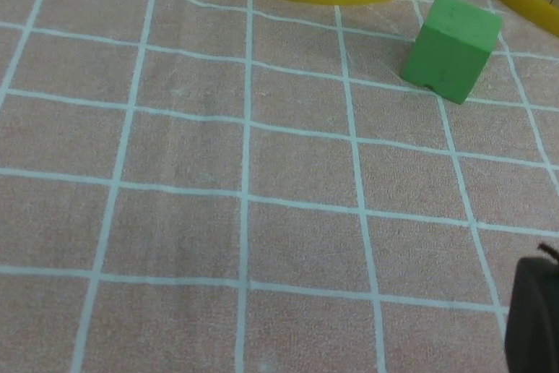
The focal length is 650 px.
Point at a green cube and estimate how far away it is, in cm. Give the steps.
Position in the image: (458, 35)
Edge pixels: (434, 91), (471, 5)
Size in the image = √((471 − 434)² + (91 − 5)²) = 94 px
Real size ≈ 4.6 cm
Depth = focal length × real size / size in the image = 650 × 4.6 / 94 = 31.8 cm
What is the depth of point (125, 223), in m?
0.225
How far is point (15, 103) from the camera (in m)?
0.249
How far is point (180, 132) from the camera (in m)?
0.260
